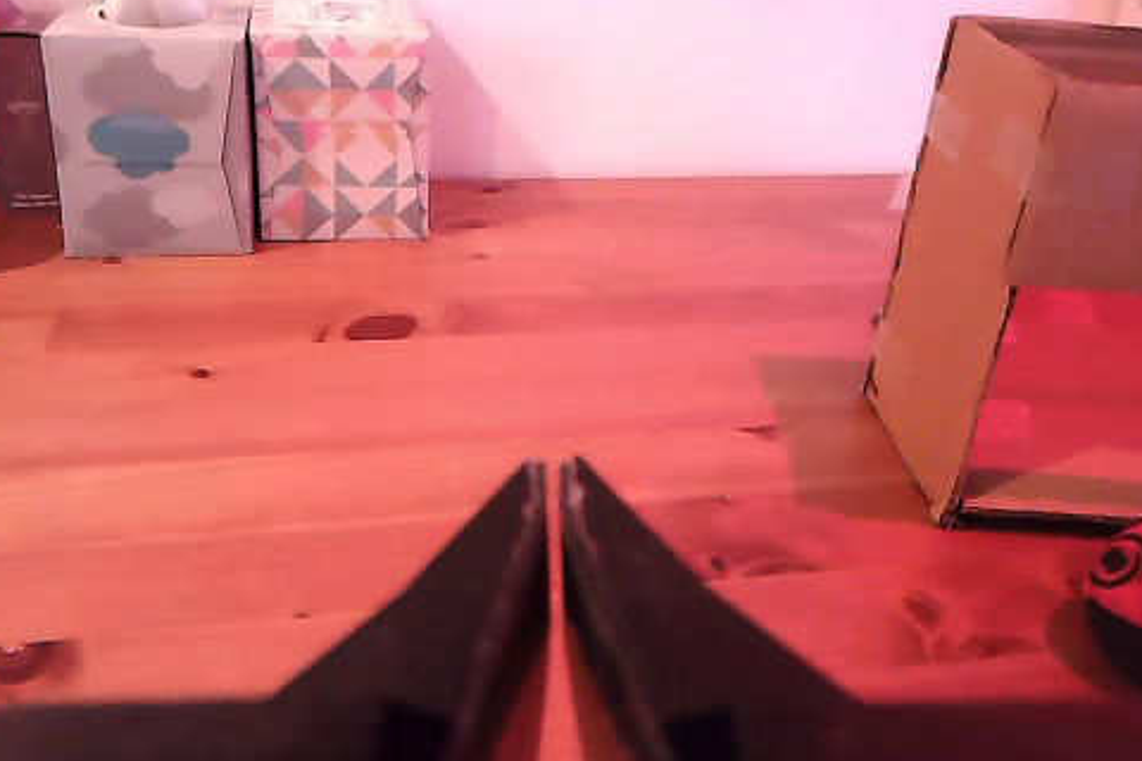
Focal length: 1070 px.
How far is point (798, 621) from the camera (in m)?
0.38
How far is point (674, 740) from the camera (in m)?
0.07
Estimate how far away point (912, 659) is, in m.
0.36
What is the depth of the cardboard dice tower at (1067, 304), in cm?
42.4
